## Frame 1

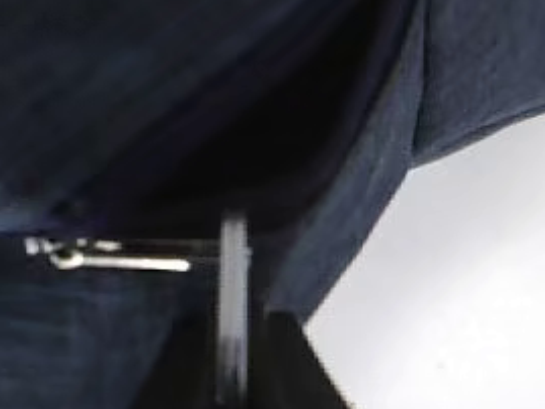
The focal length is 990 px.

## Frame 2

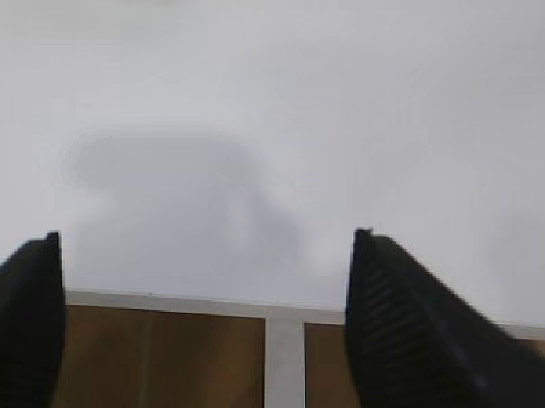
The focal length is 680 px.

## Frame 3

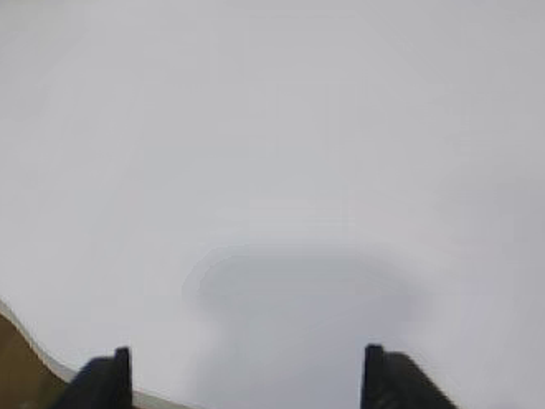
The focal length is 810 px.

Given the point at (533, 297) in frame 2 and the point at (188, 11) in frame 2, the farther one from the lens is the point at (188, 11) in frame 2.
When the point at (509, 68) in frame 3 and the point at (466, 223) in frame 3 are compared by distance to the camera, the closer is the point at (466, 223) in frame 3.
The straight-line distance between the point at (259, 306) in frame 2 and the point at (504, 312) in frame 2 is 12 cm.
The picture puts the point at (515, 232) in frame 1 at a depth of 28 cm.
